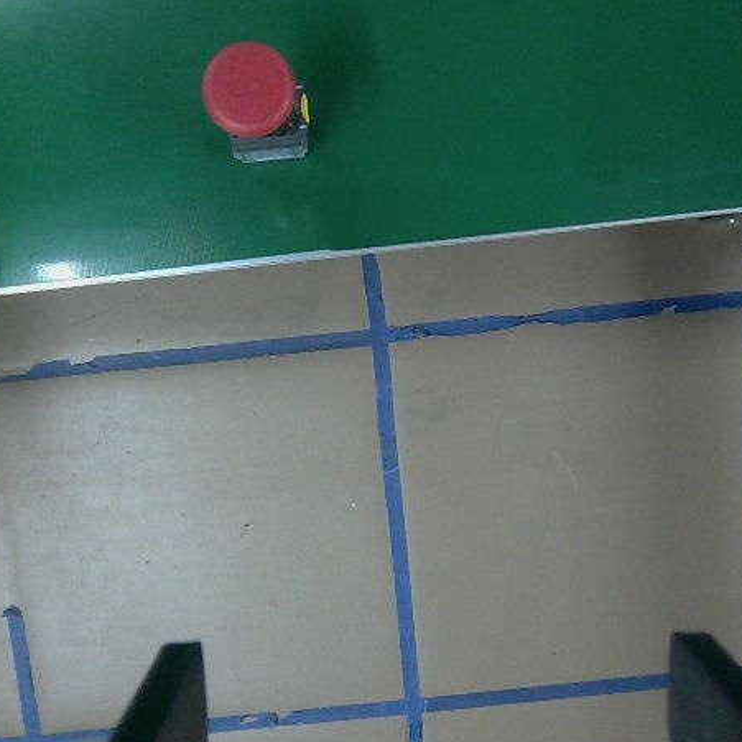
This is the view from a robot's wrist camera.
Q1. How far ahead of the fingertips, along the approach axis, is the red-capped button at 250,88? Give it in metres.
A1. 0.18

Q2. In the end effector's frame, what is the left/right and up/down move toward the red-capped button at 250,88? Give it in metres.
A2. 0.06 left; 0.16 up

